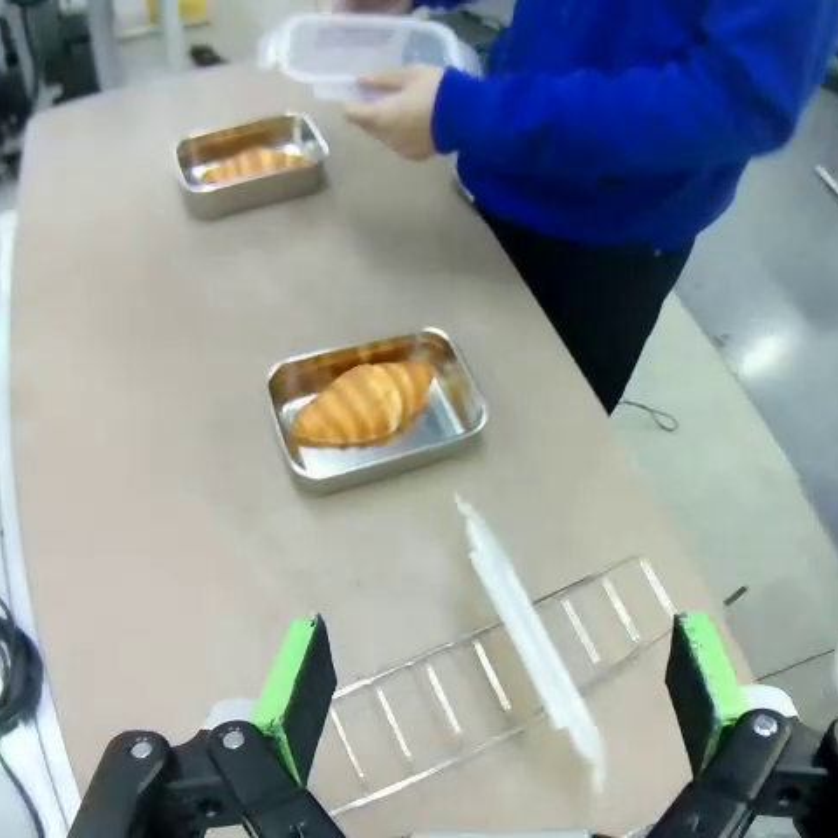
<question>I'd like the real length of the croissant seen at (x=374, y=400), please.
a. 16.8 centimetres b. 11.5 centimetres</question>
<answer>b.</answer>
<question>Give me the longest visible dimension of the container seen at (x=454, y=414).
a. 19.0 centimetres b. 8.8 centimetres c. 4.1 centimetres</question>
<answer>a.</answer>
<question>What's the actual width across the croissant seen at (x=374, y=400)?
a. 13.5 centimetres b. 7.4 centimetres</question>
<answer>b.</answer>
